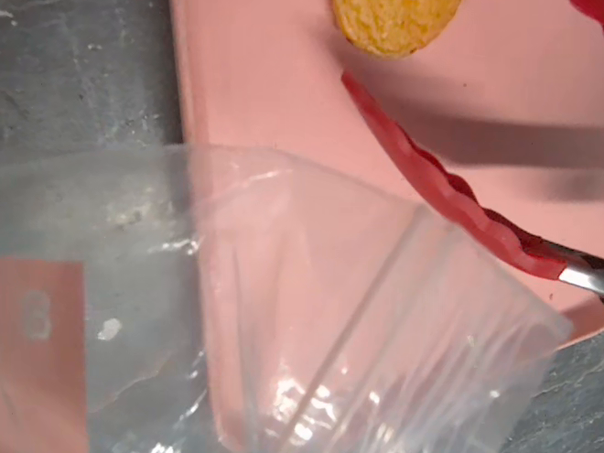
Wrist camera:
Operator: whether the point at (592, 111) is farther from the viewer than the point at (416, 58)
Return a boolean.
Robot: true
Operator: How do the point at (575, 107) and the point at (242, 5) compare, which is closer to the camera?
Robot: point at (242, 5)
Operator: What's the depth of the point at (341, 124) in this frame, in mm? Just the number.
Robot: 192
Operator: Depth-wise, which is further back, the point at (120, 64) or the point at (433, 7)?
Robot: point at (433, 7)
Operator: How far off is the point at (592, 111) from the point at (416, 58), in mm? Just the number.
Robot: 89
